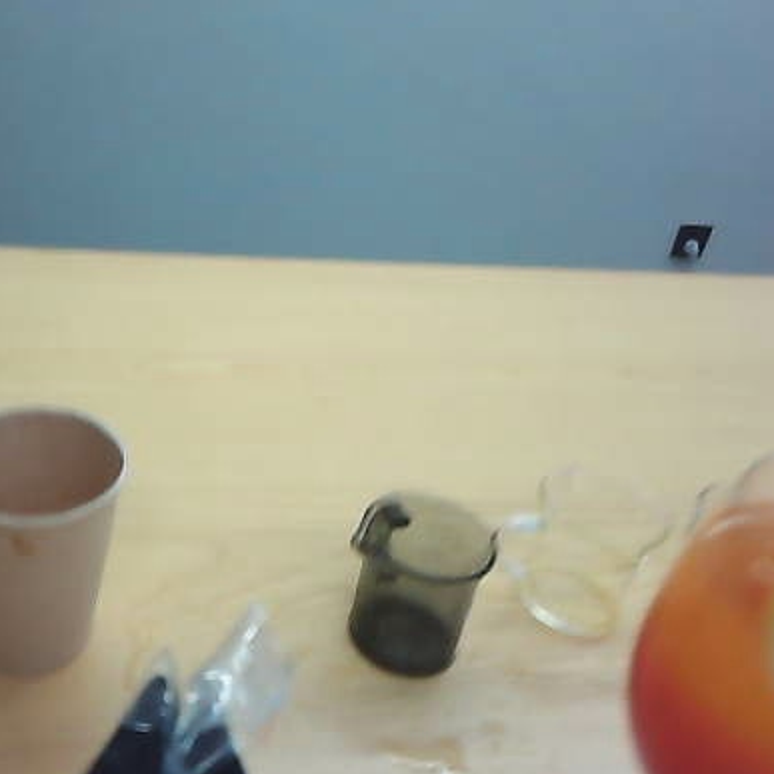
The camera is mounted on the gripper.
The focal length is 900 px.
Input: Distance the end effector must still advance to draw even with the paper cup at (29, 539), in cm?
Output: Around 19 cm.
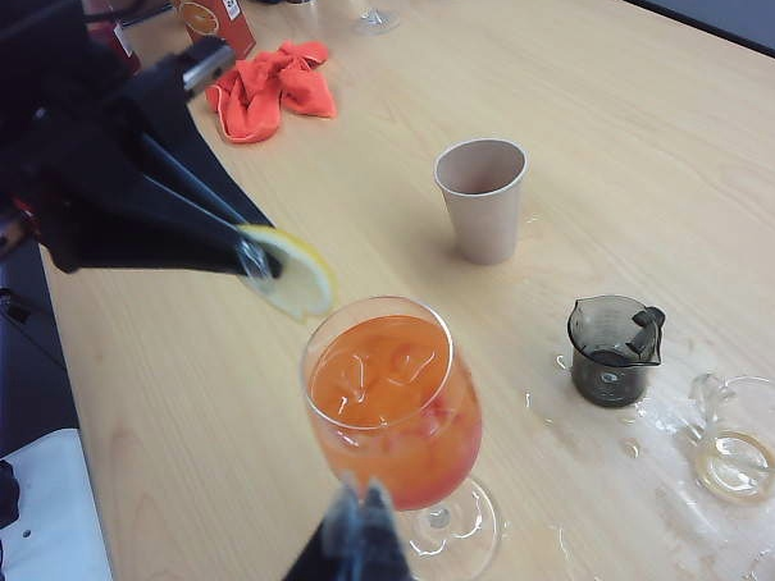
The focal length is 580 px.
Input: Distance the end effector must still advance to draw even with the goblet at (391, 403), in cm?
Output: Around 11 cm.
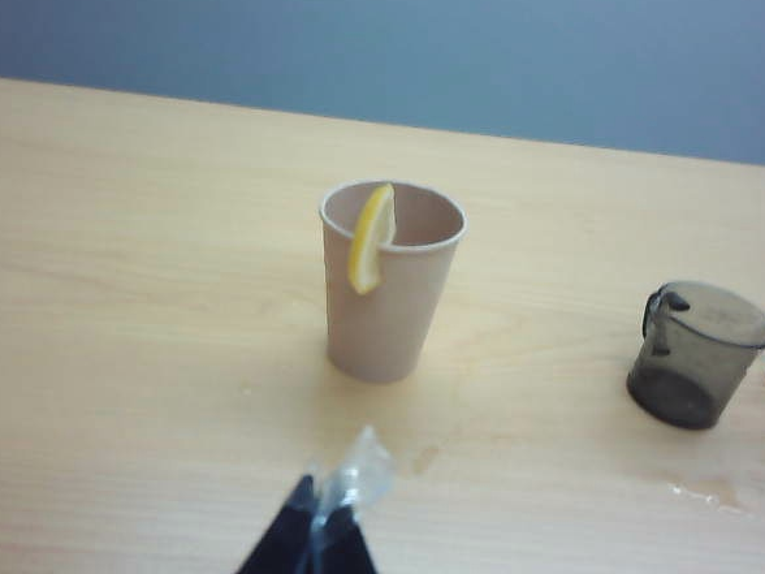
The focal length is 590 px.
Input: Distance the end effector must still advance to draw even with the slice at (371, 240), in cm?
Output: Around 16 cm.
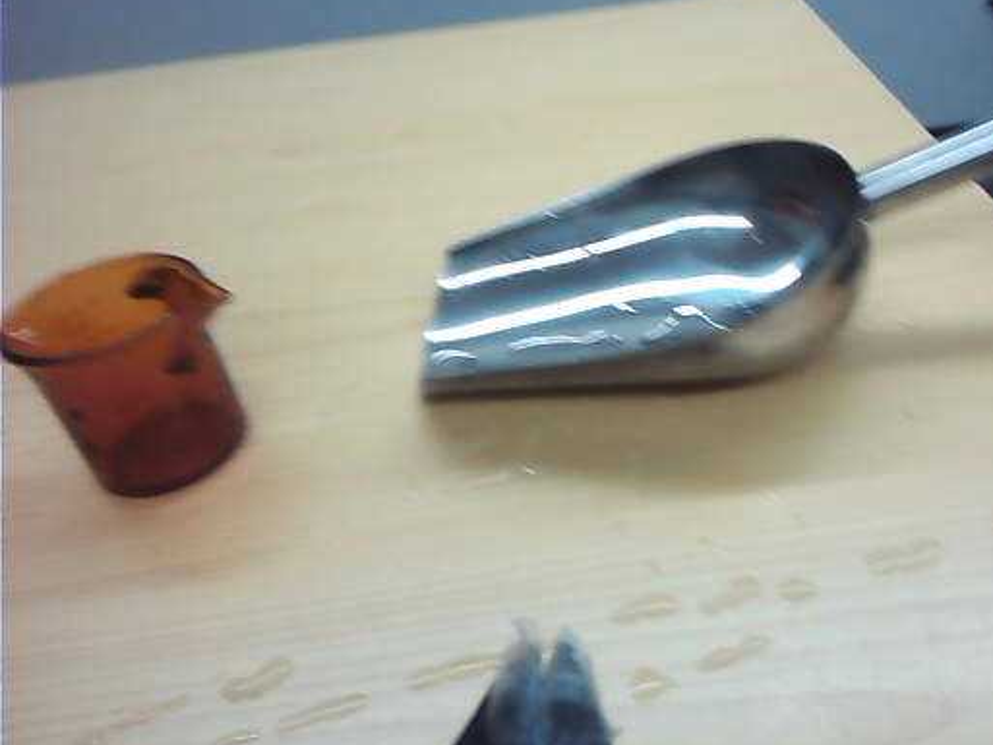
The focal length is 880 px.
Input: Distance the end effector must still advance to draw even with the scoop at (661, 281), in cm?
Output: Around 23 cm.
